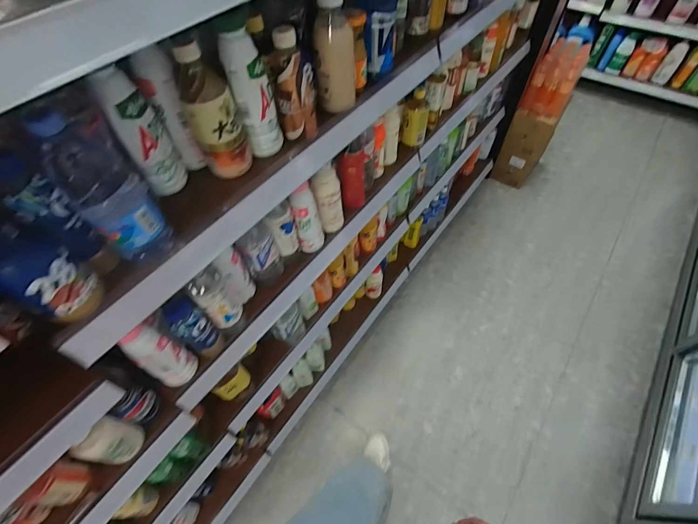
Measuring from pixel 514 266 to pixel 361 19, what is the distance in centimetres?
151.9

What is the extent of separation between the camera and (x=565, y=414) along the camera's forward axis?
141.3cm

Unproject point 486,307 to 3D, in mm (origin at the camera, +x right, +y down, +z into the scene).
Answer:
(671, 224, 1640)

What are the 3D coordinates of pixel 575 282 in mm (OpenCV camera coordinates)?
(1147, 105, 1702)

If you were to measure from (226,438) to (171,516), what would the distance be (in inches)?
8.33

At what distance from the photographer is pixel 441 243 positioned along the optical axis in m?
1.860

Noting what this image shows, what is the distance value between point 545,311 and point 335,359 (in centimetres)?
102.6

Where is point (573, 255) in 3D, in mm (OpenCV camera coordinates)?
(1201, -36, 1802)

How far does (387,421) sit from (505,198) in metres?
1.480

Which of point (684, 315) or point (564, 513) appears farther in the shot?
point (684, 315)

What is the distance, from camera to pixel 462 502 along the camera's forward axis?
1.207 meters

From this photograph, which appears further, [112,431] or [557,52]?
[557,52]

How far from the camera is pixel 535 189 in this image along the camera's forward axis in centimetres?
209.8

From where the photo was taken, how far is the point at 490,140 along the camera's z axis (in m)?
1.866

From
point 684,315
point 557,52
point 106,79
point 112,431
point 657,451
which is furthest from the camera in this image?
point 557,52

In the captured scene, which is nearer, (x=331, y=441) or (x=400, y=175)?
(x=400, y=175)

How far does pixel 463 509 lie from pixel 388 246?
97.3cm

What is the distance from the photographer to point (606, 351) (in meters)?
1.513

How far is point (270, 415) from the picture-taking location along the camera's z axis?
113.5 centimetres

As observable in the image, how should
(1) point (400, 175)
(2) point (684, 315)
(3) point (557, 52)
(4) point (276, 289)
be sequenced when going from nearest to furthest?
(4) point (276, 289)
(1) point (400, 175)
(2) point (684, 315)
(3) point (557, 52)

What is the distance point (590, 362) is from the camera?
1477 mm

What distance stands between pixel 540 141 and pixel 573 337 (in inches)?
42.26

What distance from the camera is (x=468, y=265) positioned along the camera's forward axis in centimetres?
177.0
